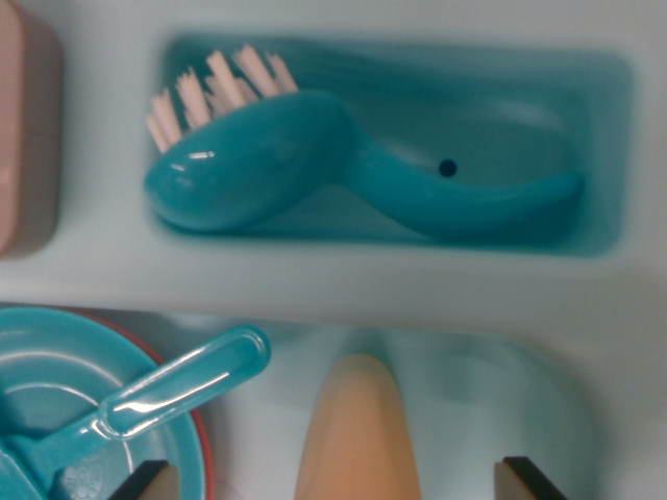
Query: Is the distance from the camera to pixel [483, 438] smaller than the distance from the camera to pixel [19, 141]? Format: JSON
Result: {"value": false}
Query: Estimate how far from the lens pixel [215, 204] is. [cm] Format: JSON
Result: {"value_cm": 11.9}
Query: Tell me the distance between the camera and pixel [567, 86]. [cm] Format: JSON
Result: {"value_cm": 14.2}
Query: Not the pixel distance, the real one: how far is pixel [567, 86] from pixel [483, 438]? [cm] Format: JSON
Result: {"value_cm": 10.2}
Query: Range to pixel [314, 307]? [cm] Format: JSON
Result: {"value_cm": 12.8}
Query: I'd like the distance from the camera to pixel [628, 141]. [cm] Format: JSON
Result: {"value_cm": 12.6}
Query: Is pixel [46, 132] more distant from the camera than 7 centimetres? Format: JSON
Result: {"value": true}
